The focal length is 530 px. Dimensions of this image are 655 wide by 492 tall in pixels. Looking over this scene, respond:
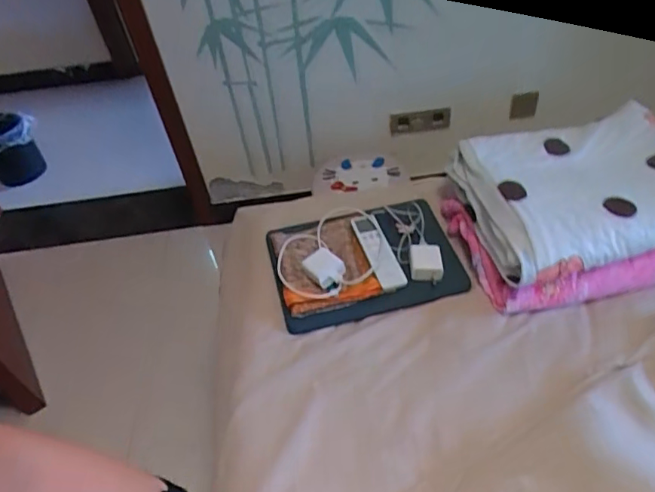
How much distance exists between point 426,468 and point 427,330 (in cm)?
23.3

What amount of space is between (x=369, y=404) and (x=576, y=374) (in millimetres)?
306

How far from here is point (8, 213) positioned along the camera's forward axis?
7.140 ft

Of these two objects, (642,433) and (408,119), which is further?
(408,119)

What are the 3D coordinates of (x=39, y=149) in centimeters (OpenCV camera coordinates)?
(-120.7, -40.4, 229.3)

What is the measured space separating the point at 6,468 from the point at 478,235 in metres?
0.78

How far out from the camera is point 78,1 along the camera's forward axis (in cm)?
239.1

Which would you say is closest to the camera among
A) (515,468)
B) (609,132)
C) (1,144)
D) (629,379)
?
(515,468)

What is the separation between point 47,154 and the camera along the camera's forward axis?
2.27 metres

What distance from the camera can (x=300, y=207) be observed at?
4.081ft

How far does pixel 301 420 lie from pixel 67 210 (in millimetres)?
1767

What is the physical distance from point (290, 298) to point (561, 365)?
0.44 meters

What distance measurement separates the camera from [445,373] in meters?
0.80

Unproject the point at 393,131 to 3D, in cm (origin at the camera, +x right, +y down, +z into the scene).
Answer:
(21.2, -36.8, 169.2)

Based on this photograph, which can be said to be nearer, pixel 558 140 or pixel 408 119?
pixel 558 140

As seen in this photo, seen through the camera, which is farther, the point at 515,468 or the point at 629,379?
the point at 629,379

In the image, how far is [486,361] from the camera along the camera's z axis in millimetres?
802

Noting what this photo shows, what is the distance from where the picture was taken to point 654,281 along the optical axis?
2.802ft

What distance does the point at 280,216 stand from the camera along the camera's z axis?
1302mm

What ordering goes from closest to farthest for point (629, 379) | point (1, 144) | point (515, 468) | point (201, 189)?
point (515, 468)
point (629, 379)
point (201, 189)
point (1, 144)

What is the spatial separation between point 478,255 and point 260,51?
2.614 feet

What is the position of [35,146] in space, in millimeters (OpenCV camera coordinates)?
(-1233, -422, 2306)

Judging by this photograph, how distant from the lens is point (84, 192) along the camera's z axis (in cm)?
225.6
